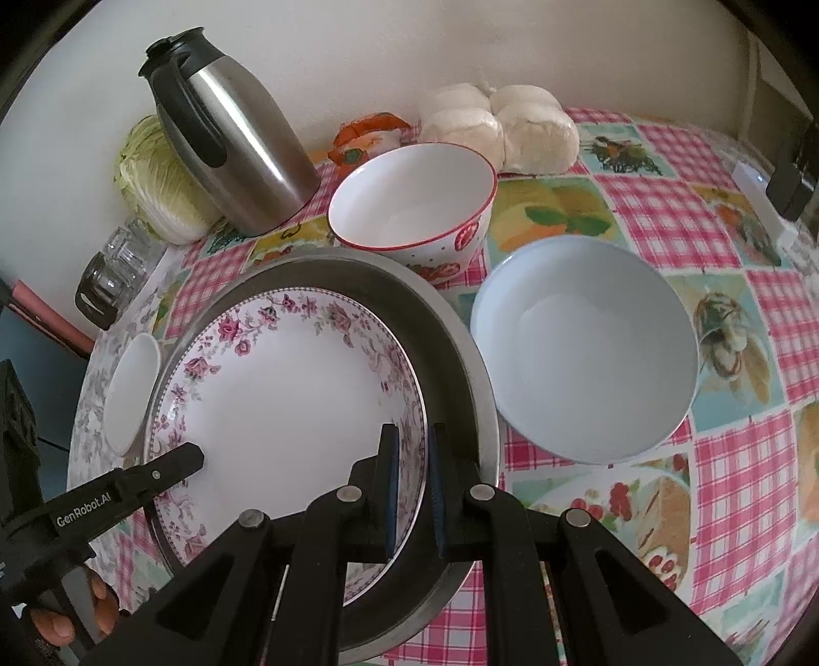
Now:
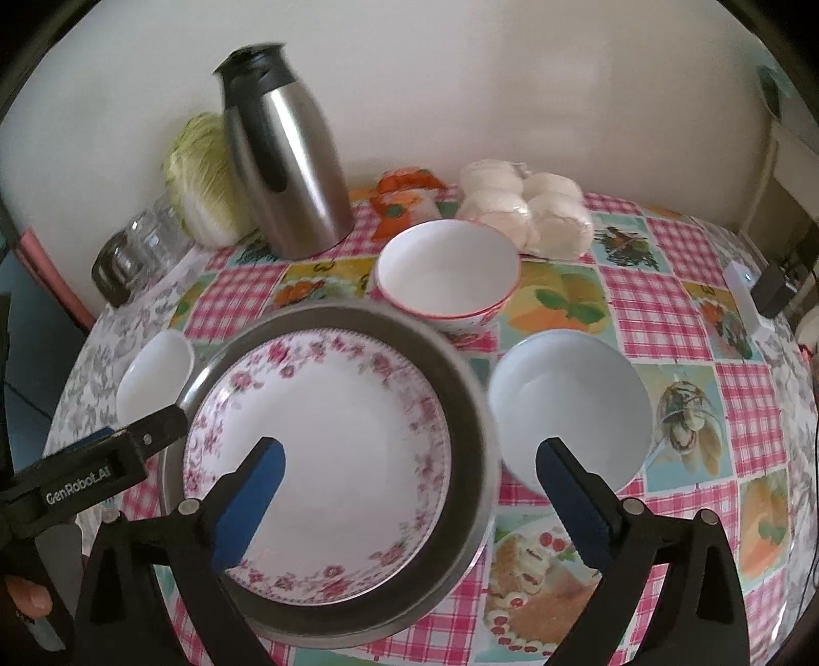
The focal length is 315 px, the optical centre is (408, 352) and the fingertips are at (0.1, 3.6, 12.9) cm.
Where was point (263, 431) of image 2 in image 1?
[228, 421]
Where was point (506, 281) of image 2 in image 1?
[481, 193]
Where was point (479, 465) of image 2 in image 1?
[469, 426]
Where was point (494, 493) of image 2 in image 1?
[497, 457]
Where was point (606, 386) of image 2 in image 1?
[630, 301]
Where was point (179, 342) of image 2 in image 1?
[150, 344]
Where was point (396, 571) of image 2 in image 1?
[377, 577]
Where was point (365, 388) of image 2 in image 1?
[327, 349]
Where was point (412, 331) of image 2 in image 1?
[367, 269]
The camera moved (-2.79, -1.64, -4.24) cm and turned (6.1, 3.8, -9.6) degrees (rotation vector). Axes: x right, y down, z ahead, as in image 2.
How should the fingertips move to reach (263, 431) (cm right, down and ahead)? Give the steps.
Match in image 1: (228, 421)
Lens distortion: too large to triangulate
Depth ≈ 21.0 cm
Right of the camera ≈ -10.7 cm
Down from the camera ≈ 5.9 cm
From the fingertips = (right, down, depth) - fingertips = (-10.7, 5.9, 21.0) - (0.1, 3.6, 12.9) = (-10.8, 2.3, 8.1) cm
Would closing now pinch that exact spot? no
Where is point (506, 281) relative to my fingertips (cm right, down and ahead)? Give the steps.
Match in image 1: (481, 193)
Lens distortion: too large to triangulate
Depth ≈ 22.7 cm
Right of the camera ≈ 7.5 cm
Down from the camera ≈ -5.4 cm
From the fingertips = (right, down, depth) - fingertips = (7.5, -5.4, 22.7) - (0.1, 3.6, 12.9) = (7.4, -9.0, 9.8) cm
Would closing now pinch that exact spot? no
